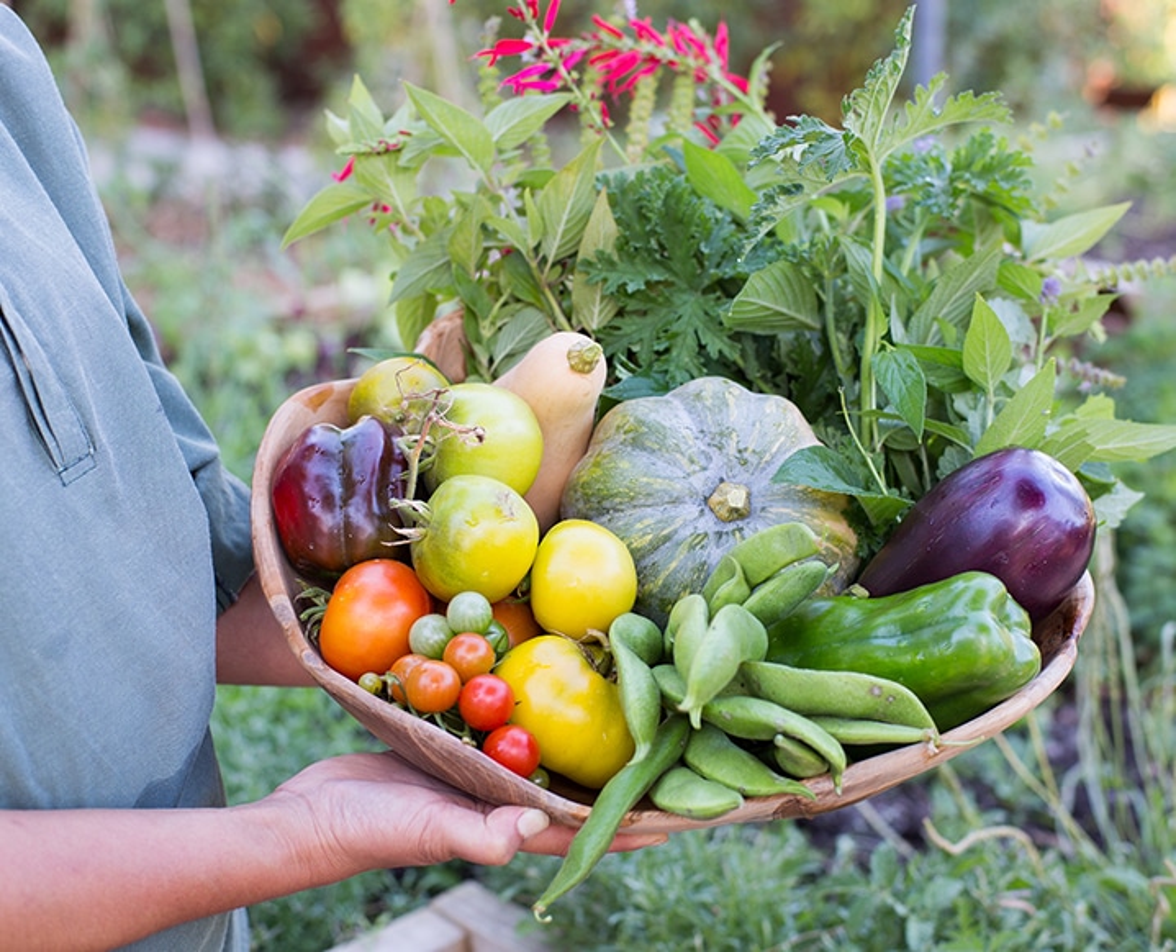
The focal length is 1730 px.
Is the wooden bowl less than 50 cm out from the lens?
no

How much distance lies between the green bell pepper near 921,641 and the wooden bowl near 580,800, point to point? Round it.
19 cm

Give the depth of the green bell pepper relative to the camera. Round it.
84 cm

